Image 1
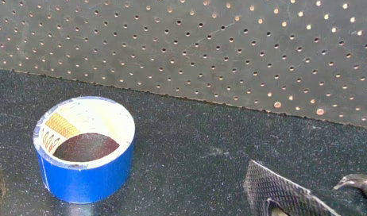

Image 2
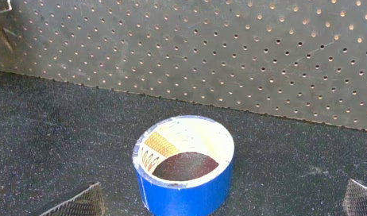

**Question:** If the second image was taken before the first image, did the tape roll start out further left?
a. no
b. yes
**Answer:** a

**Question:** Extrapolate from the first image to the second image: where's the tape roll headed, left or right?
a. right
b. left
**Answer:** a

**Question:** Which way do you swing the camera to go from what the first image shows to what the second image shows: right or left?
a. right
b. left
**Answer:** b

